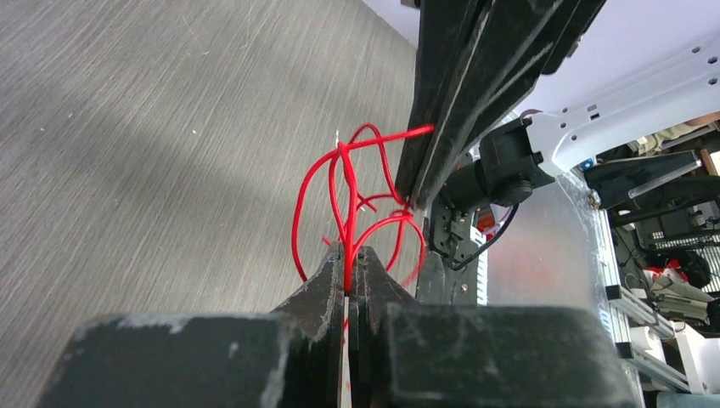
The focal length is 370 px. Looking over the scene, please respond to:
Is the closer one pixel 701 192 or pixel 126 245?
pixel 126 245

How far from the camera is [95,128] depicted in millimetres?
290

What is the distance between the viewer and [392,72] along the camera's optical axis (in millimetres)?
565

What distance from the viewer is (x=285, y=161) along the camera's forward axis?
1.275ft

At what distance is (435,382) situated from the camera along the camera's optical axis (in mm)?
30

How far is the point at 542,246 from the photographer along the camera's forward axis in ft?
2.14

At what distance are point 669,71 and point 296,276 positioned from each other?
392 millimetres

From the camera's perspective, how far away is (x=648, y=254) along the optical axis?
346.6cm

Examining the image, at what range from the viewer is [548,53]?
142 mm

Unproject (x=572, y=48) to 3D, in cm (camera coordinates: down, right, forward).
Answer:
(-6.3, 8.5, 14.5)

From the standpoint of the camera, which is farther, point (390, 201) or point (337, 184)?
point (390, 201)

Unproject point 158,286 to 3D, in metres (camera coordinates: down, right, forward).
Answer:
(0.063, -0.154, 0.278)

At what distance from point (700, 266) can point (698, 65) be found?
402.9cm

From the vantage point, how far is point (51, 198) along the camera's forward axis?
0.845ft

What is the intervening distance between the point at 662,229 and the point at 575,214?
349.8 centimetres

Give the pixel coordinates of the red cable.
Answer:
(350, 182)

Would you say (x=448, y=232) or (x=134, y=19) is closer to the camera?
(x=134, y=19)

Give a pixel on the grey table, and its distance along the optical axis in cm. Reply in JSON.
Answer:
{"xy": [128, 127], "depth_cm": 30.5}

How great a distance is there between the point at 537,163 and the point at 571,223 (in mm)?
442
